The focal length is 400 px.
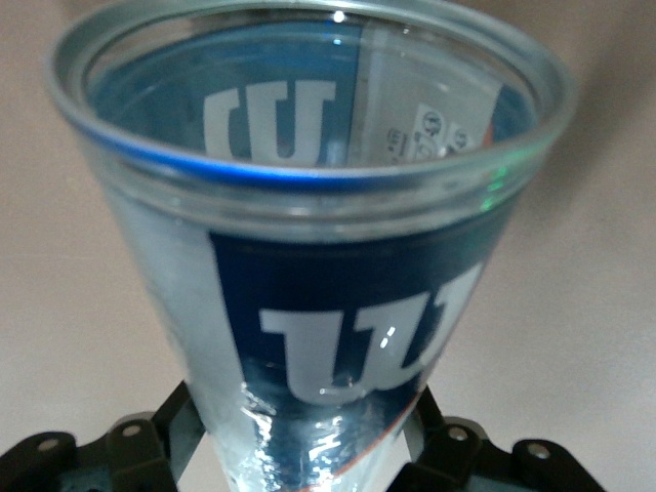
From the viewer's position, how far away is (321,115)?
0.362 ft

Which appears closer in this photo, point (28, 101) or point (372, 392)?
point (372, 392)

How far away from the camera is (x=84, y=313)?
0.623 feet

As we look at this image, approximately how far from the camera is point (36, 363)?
0.230 m

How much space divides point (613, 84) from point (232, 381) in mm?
118

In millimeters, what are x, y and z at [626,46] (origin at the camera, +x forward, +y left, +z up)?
(95, -71, 49)

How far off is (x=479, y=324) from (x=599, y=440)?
0.569 feet

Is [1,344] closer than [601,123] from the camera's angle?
No

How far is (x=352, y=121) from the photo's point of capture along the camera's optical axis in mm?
111

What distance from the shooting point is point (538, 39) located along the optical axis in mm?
95

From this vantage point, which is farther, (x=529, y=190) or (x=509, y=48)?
(x=529, y=190)

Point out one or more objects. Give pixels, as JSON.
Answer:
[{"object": "clear can", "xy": [338, 308]}]

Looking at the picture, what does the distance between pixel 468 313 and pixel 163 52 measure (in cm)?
14.8

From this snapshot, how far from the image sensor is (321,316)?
0.067 m

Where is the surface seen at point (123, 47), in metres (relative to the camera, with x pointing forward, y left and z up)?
(0.097, 0.051, 0.050)

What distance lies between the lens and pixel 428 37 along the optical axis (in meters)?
0.097

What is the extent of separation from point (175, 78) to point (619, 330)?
20.2cm

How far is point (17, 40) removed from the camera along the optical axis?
0.332ft
